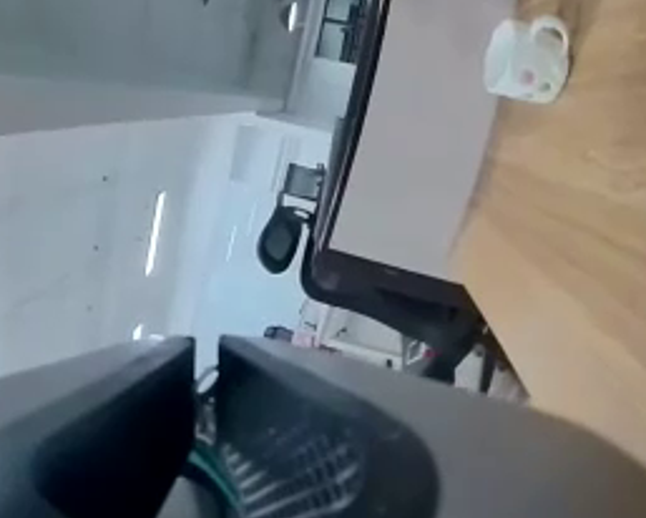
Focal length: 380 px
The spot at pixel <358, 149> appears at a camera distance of 0.701 m.
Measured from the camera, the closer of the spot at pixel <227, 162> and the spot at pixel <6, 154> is the spot at pixel <6, 154>.
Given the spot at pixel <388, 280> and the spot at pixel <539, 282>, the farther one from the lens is the spot at pixel <388, 280>.
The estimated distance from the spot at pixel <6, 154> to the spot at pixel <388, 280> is 3.411 m.
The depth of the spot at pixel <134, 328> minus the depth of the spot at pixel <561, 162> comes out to 5.200 m.
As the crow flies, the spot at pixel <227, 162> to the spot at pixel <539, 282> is 5.051 m.
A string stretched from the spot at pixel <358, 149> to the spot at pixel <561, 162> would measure 0.350 m.
